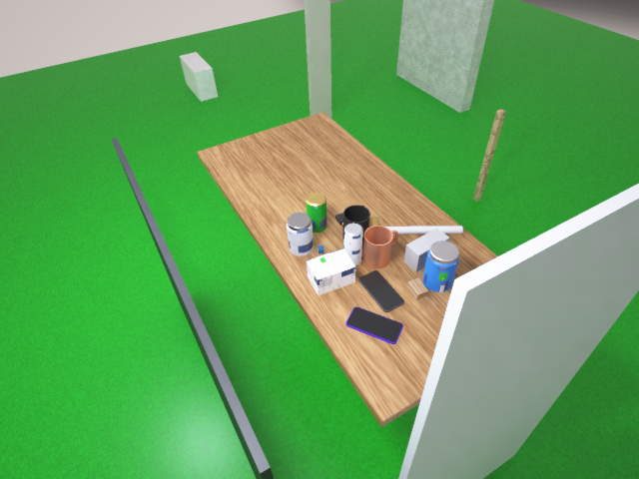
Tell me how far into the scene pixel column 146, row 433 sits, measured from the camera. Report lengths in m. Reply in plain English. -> Measured from the camera, pixel column 146, row 433 is 1.81 meters away.
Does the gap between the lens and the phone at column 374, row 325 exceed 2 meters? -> No
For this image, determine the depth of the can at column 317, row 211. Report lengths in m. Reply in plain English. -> Looking through the camera, the can at column 317, row 211 is about 1.37 meters away.
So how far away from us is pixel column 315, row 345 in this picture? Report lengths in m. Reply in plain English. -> Pixel column 315, row 345 is at a depth of 2.08 meters.
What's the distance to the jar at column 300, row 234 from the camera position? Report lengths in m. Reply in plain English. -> Along the camera's viewing axis, the jar at column 300, row 234 is 1.30 meters out.
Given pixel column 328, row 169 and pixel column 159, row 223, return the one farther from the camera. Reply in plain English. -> From the camera's viewpoint, the farther of pixel column 328, row 169 and pixel column 159, row 223 is pixel column 159, row 223.
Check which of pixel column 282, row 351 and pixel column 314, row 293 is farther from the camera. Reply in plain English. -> Between pixel column 282, row 351 and pixel column 314, row 293, the greater distance from the camera belongs to pixel column 282, row 351.
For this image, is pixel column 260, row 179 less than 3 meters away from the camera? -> Yes
